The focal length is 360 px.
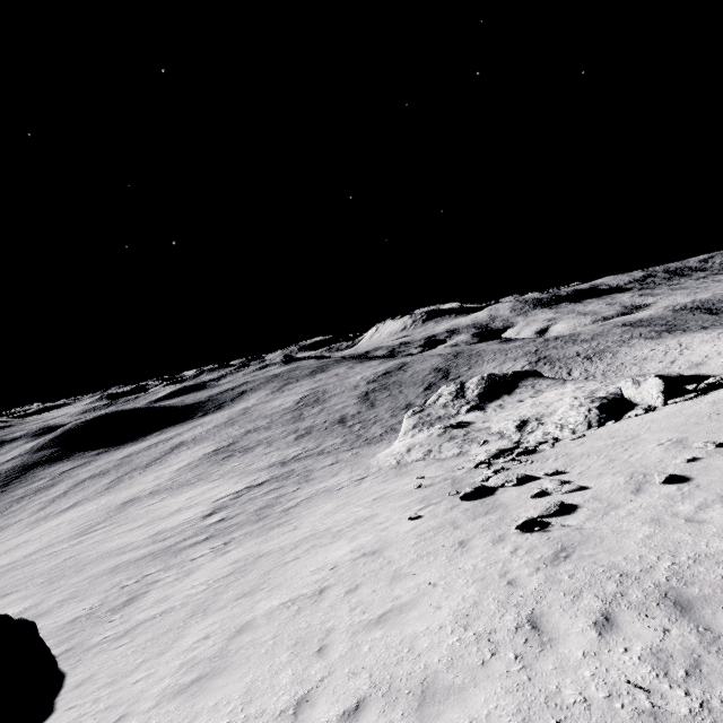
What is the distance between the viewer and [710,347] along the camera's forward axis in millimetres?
43156

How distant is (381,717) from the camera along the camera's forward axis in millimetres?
5152

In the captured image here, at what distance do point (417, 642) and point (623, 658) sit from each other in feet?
10.6

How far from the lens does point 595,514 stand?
9.46 meters

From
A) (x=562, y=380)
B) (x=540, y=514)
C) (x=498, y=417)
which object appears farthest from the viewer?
(x=562, y=380)

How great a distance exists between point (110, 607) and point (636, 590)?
58.5 feet

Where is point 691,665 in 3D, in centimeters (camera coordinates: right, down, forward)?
(413, 381, 452)

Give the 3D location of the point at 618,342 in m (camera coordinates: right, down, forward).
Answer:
(46.83, -3.40, 65.88)

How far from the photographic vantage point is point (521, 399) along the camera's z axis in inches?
1545

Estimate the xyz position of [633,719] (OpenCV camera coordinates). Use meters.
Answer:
(3.09, 4.07, 4.11)

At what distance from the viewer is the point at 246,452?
56781mm

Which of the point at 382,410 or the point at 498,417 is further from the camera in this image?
the point at 382,410

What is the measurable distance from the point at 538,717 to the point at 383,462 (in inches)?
1068

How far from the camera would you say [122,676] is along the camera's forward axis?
8.77 m

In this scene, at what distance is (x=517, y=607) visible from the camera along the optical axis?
6.68 meters

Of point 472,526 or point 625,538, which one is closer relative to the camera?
point 625,538

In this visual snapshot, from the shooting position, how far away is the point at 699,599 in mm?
5535

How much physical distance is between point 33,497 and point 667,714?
105 meters

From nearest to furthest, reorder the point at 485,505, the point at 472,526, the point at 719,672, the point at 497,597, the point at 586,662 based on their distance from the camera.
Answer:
the point at 719,672, the point at 586,662, the point at 497,597, the point at 472,526, the point at 485,505

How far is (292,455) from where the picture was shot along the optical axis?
154 ft

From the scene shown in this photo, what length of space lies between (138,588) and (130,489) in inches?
1892

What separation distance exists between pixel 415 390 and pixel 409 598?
212 ft

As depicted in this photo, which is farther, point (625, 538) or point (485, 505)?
point (485, 505)
